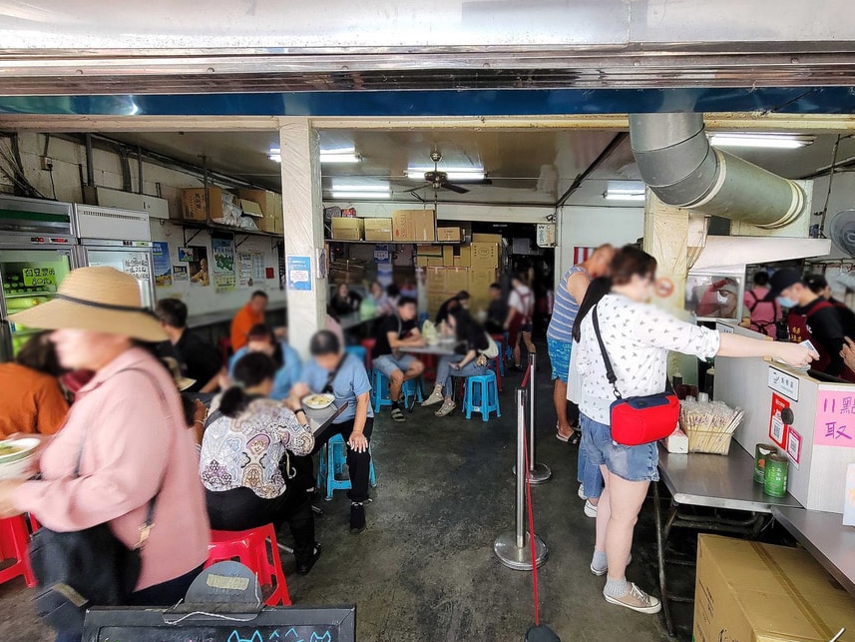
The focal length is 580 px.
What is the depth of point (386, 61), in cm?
169.0
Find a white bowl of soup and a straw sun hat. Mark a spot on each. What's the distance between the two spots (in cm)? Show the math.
White bowl of soup: at (2, 460), depth ≈ 149.5 cm
Straw sun hat: at (97, 307), depth ≈ 133.1 cm
Difference across the image ≈ 51.7 cm
Depth difference = 149.5 − 133.1 = 16.4 cm
Distance = √(difference across the image² + depth difference²) = √(51.7² + 16.4²) = 54.2 cm
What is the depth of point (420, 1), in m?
1.67
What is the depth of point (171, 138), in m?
1.96
